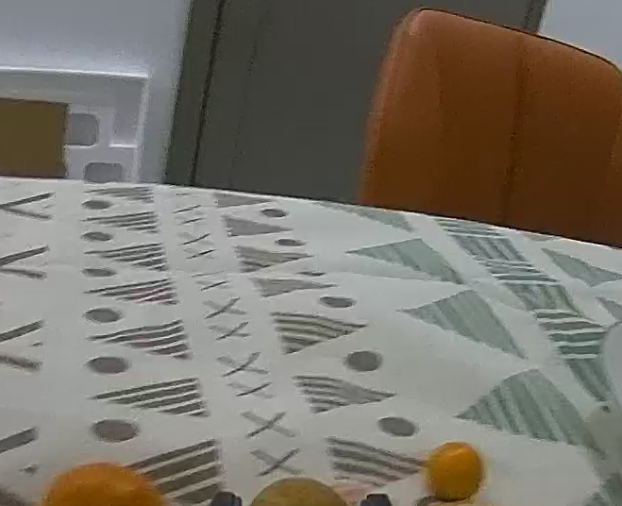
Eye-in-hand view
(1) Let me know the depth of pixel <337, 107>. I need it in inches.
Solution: 68
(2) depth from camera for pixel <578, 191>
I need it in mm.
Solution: 874
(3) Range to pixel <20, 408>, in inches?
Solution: 10
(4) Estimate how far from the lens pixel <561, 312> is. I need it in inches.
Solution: 18
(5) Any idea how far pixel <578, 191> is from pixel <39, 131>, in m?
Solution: 1.21
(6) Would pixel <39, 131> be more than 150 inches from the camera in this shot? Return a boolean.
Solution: False
